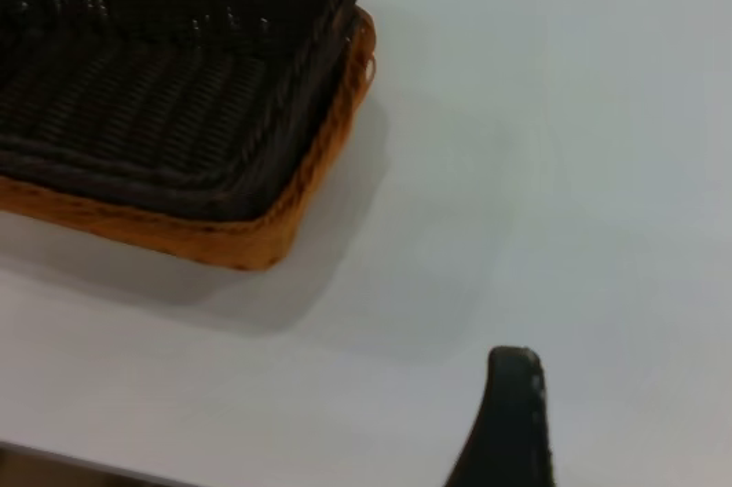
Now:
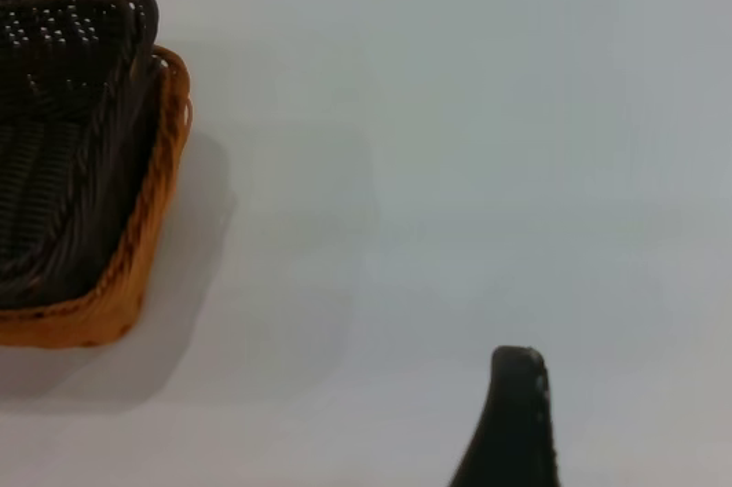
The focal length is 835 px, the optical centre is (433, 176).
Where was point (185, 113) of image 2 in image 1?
[367, 70]
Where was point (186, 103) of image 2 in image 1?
[370, 61]
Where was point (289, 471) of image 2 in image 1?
[401, 430]
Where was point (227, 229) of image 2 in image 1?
[381, 189]
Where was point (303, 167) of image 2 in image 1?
[462, 146]
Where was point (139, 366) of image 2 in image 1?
[279, 298]
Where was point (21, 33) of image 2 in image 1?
out of view
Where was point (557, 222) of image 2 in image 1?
[706, 255]
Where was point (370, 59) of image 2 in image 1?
[545, 57]
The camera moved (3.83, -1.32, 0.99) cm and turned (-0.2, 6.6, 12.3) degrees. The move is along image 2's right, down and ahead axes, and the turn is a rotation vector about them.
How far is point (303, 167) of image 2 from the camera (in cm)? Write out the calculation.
Same point in image 1: (462, 146)
Lens distortion: small
Without the rotation = (462, 146) rotated by (0.2, -6.6, -12.3) degrees = (359, 148)
Disparity in x = 359 − 303 = 56 px
Pixels from centre = 359 − 433 = -74 px
Depth = (focal length × move right − pixels from centre × move ahead) ÷ disparity = (835 × 3.83 − (-74) × 0.99) ÷ 56 = (3198.05 − (-73.26)) ÷ 56 = 3271.31 ÷ 56 = 58.4 cm
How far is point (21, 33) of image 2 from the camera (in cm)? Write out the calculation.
Same point in image 1: out of view, so can't triangulate
Depth by eye ≈ 53.4 cm
